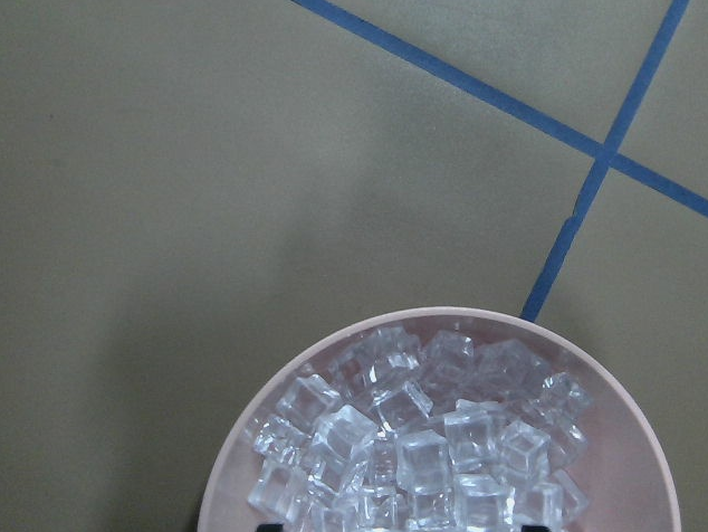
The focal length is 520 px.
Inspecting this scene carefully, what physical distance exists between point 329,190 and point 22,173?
0.18 metres

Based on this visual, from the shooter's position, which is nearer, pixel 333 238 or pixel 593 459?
pixel 593 459

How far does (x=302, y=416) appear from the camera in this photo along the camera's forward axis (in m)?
0.25

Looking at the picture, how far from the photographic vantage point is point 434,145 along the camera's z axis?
1.029ft

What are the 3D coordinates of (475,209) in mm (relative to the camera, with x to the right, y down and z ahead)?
(74, -34, 314)

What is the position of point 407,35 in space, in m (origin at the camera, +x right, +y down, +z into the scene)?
(0.032, -0.140, 0.314)

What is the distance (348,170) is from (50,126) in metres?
0.18

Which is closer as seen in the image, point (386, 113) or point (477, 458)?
point (477, 458)

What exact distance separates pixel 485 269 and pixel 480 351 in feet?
0.24

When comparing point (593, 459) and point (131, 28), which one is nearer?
point (593, 459)

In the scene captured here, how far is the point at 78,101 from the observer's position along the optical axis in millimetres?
304

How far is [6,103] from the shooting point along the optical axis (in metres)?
0.30

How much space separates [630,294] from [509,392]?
0.399ft

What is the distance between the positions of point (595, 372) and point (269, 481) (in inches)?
6.37

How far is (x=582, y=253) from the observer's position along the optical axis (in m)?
0.32

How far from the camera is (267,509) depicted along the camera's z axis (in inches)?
10.13

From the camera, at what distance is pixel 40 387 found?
300 mm

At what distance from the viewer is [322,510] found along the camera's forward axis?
257 millimetres

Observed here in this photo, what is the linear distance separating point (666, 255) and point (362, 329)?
8.69 inches

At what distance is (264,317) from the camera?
0.31 m

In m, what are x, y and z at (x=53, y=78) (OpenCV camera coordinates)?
(-0.177, -0.110, 0.303)
